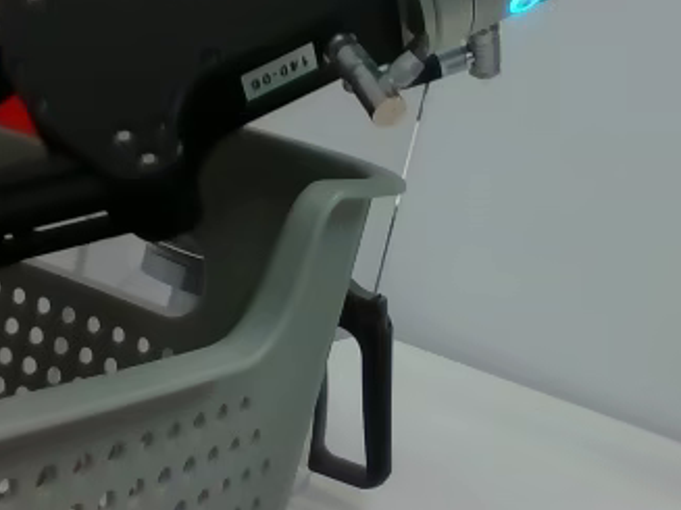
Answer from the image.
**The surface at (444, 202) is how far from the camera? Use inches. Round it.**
38 inches

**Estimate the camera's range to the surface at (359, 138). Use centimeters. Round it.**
98 centimeters

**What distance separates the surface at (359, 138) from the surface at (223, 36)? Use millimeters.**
667 millimeters

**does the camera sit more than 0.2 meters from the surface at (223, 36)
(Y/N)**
Y

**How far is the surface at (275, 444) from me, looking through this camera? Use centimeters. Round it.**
32 centimeters

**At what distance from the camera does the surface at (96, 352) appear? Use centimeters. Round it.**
41 centimeters

